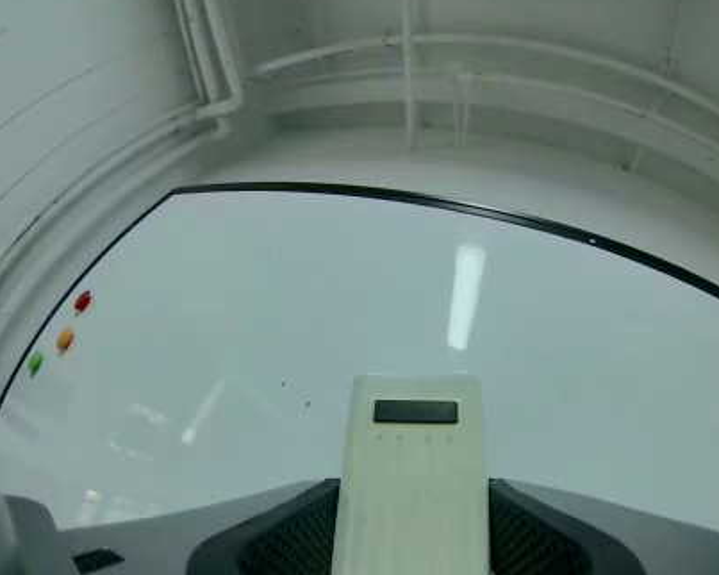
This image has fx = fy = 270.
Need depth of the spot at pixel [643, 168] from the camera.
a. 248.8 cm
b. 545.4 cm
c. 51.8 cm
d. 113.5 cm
d
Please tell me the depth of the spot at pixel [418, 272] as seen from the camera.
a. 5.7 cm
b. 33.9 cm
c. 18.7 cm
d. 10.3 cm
c
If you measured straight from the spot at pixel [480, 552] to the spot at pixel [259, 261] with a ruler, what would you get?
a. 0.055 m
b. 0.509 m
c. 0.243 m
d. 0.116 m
c
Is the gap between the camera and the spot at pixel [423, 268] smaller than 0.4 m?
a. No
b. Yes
b
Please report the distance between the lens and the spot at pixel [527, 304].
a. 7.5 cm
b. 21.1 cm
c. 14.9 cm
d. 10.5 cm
c
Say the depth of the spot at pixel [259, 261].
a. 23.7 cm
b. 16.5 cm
a
